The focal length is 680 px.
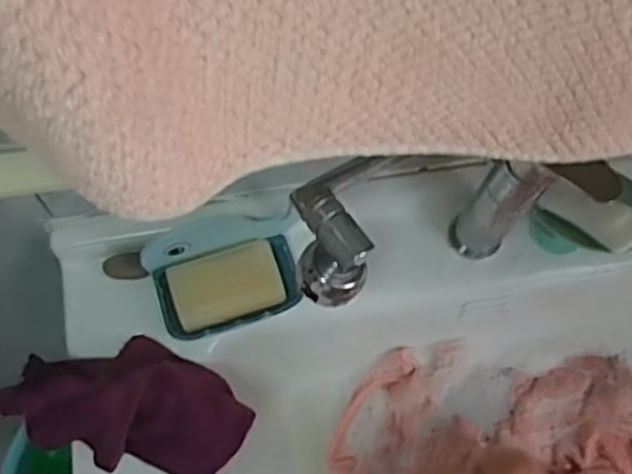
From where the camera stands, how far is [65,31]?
0.170m

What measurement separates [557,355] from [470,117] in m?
0.525

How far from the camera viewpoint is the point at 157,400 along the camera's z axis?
1.841 ft

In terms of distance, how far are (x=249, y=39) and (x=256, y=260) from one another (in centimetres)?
42.3

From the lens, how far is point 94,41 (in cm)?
17.8

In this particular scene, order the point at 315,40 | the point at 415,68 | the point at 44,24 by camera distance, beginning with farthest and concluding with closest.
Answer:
the point at 415,68 → the point at 315,40 → the point at 44,24

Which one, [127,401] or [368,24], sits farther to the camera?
[127,401]

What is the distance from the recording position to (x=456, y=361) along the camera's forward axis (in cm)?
71.5

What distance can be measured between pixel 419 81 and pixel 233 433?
1.275 ft

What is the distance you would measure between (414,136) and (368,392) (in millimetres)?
470

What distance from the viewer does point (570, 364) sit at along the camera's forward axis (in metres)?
0.736

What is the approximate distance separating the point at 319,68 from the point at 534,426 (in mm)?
566

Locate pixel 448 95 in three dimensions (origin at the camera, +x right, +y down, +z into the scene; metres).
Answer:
(0.053, -0.057, 0.280)

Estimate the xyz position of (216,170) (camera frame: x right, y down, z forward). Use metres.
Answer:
(-0.037, -0.025, 0.253)

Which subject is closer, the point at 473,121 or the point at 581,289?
the point at 473,121

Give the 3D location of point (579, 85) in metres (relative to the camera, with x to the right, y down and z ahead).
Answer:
(0.107, -0.061, 0.283)

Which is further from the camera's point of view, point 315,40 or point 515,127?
point 515,127

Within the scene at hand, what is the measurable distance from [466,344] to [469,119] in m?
0.458

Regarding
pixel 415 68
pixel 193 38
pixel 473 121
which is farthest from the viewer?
pixel 473 121

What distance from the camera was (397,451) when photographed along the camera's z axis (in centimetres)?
69.8

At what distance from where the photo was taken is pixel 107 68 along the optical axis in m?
0.186

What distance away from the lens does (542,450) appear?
2.263 feet

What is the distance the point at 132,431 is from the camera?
21.73 inches
